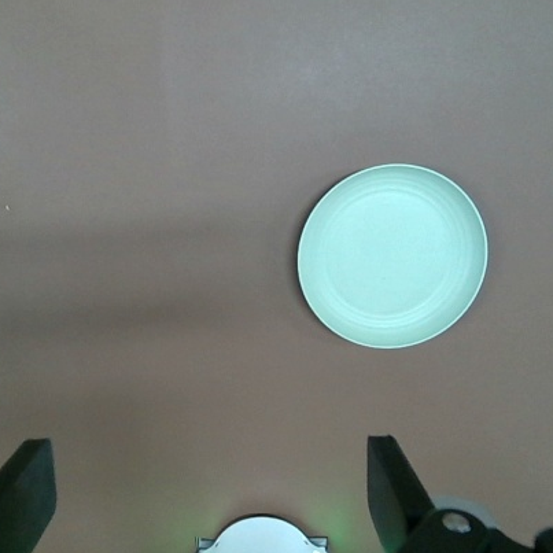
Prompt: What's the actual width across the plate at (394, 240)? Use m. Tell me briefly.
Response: Edge to edge, the plate at (394, 240) spans 0.224 metres.

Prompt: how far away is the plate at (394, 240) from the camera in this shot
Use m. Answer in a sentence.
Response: As far as I can tell, the plate at (394, 240) is 0.644 metres from the camera.

